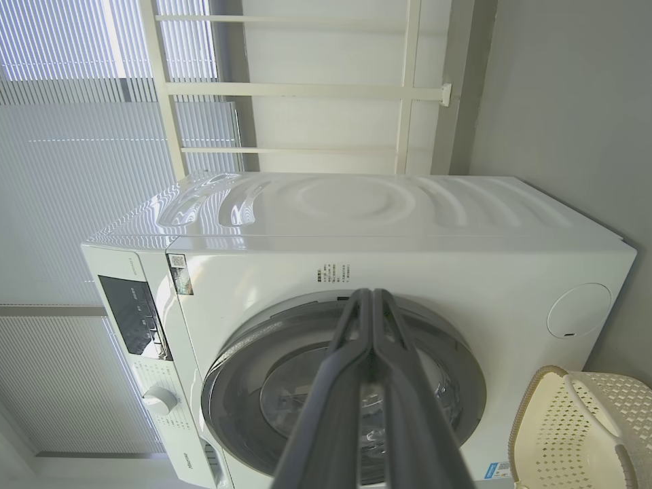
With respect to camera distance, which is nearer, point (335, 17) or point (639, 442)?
point (639, 442)

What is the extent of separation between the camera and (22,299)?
1583 mm

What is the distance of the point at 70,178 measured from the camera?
4.370ft

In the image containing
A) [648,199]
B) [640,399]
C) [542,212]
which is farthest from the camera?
[542,212]

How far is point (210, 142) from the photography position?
48.63 inches

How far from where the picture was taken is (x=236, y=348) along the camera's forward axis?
48.0 cm

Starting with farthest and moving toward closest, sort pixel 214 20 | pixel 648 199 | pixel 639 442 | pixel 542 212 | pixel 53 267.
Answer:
1. pixel 53 267
2. pixel 214 20
3. pixel 542 212
4. pixel 648 199
5. pixel 639 442

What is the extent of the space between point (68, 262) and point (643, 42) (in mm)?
1914

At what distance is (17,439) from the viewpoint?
6.699ft

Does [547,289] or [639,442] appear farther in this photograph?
[547,289]

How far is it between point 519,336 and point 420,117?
904 mm

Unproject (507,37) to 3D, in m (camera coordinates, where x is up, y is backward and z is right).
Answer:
(0.570, -0.850, 0.496)

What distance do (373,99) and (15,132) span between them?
4.234 feet

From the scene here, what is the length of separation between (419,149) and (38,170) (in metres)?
1.431

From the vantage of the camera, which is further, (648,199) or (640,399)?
(648,199)

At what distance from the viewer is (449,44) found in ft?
3.530

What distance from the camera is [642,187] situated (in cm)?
44.1

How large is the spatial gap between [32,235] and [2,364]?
0.847m

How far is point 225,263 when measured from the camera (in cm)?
45.7

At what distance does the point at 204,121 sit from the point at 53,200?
702 millimetres

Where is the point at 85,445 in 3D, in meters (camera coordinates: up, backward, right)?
(-1.208, -2.086, -1.440)

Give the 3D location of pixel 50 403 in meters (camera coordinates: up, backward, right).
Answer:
(-0.862, -1.903, -1.491)

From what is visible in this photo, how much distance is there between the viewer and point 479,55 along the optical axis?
3.135 feet
